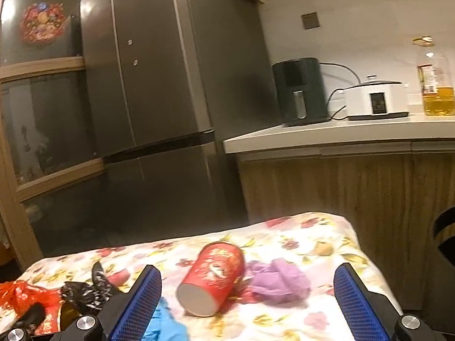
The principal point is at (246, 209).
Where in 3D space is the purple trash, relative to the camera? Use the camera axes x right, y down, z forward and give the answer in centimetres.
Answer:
(4.1, 9.4, 30.8)
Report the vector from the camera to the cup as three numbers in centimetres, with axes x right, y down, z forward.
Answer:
(-3.9, 8.8, 29.0)
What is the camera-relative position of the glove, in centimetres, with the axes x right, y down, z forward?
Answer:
(-8.6, 14.0, 24.3)
